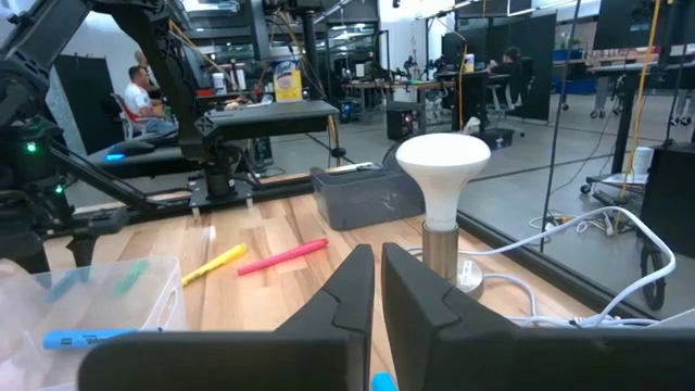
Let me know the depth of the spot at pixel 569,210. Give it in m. I'd say 2.629 metres.
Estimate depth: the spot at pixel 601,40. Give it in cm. Around 249.7 centimetres.
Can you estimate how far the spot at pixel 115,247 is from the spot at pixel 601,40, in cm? About 317.8 centimetres apart.
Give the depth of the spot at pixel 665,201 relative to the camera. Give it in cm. About 197.9 centimetres from the camera.
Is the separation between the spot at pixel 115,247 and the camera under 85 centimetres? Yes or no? Yes
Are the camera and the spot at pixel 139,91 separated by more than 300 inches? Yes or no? No
